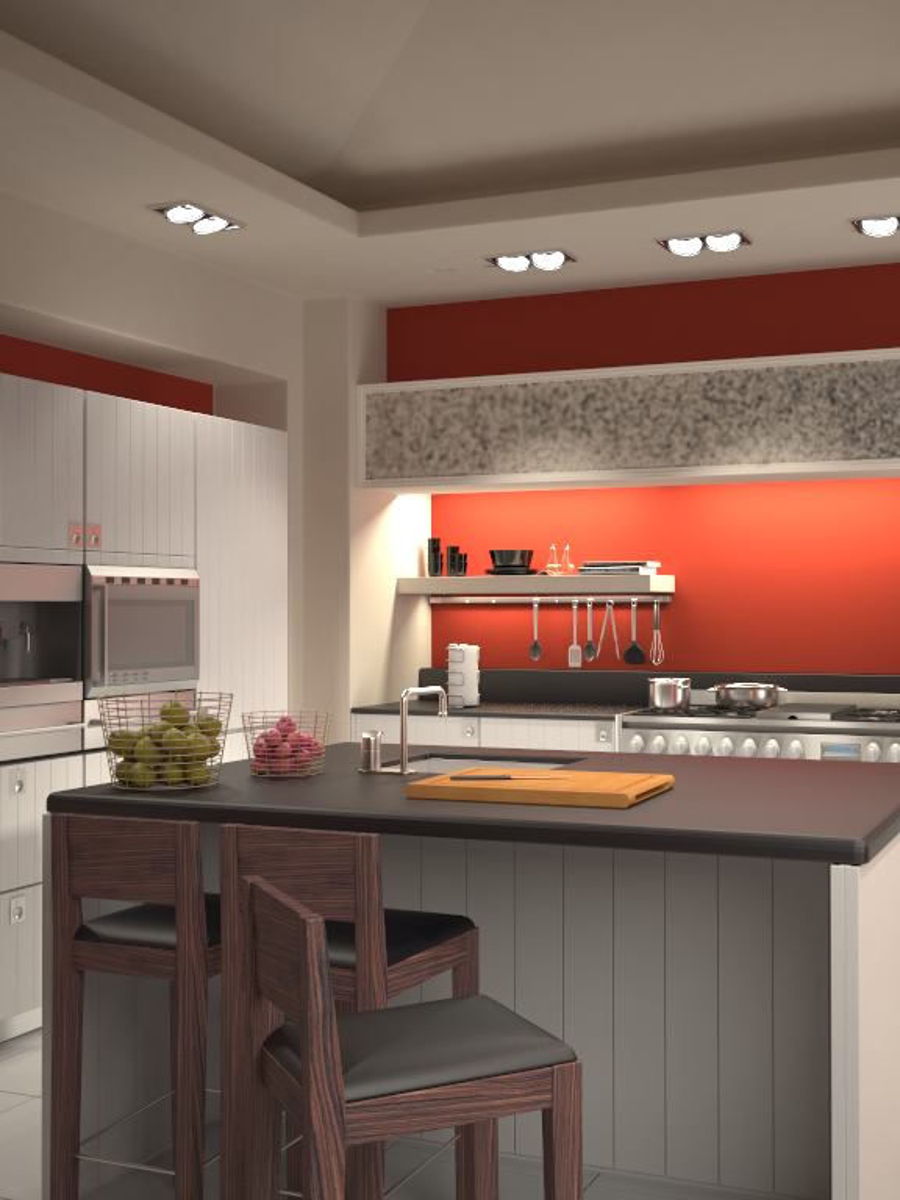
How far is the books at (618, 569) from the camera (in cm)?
682.2
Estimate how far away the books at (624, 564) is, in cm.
683.6
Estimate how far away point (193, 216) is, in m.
5.301
